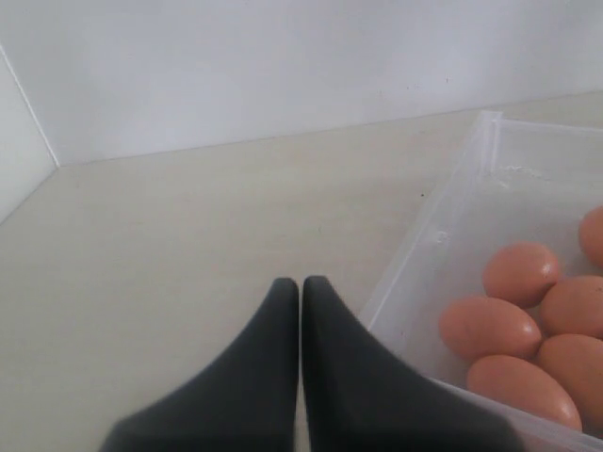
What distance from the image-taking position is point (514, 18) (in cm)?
60.8

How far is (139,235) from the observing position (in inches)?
21.17

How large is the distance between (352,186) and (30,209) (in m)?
0.446

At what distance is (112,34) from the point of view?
622 millimetres

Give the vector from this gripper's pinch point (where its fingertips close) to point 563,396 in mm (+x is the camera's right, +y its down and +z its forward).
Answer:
(133, 66, 119)

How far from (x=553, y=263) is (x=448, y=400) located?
314mm

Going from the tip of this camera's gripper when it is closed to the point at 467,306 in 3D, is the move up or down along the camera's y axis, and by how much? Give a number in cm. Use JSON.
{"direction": "down", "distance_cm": 3.7}

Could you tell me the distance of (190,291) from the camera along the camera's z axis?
17.20 inches

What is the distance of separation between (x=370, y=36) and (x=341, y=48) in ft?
0.135

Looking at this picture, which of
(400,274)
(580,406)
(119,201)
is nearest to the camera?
(580,406)

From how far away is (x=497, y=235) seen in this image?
1.388 feet

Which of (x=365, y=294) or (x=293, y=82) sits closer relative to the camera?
(x=365, y=294)

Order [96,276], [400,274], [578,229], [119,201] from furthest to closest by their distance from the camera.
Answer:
[119,201] → [96,276] → [578,229] → [400,274]

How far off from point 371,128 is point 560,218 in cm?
31.2

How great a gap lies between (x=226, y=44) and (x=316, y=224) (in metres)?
0.296

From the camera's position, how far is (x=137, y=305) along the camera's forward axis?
0.433 m

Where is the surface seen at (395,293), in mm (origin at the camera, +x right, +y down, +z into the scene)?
(63, 58, 305)

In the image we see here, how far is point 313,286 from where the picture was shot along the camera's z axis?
0.370 feet

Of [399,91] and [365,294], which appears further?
[399,91]

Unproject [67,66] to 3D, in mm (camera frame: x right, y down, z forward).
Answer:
(-321, -192, 648)

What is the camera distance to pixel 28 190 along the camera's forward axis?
685 millimetres

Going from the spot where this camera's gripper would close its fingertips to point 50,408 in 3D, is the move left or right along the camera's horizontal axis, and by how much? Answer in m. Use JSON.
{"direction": "left", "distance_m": 0.187}

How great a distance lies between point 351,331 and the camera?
0.086 metres

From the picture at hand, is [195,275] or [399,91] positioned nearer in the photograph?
[195,275]

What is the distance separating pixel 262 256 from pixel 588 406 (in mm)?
293

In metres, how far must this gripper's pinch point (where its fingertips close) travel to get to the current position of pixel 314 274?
0.308

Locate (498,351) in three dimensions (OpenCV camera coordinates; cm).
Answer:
(12.2, 9.0, 28.8)
